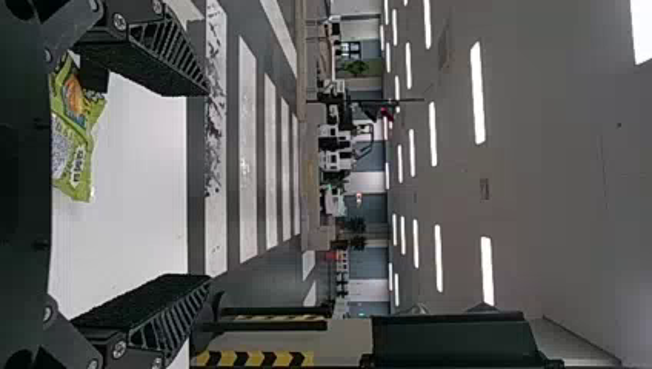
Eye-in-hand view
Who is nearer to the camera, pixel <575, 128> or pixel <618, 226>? Pixel <618, 226>.
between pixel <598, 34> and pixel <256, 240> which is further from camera Pixel <256, 240>.
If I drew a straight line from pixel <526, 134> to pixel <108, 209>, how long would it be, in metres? 3.37 m.
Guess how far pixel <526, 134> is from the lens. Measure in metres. 3.06 m.
